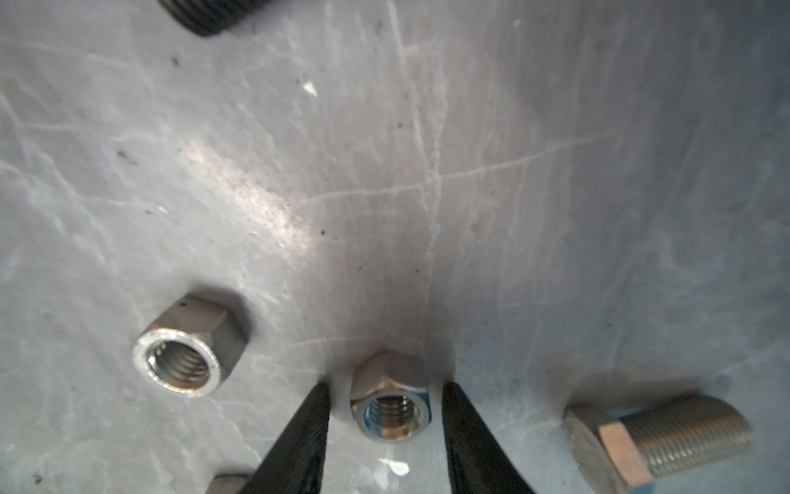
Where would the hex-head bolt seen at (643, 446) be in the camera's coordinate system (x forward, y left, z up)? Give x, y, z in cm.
(8.6, -8.0, -6.1)

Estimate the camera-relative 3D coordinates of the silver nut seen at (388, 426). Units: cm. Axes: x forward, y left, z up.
(8.8, -0.1, -5.6)

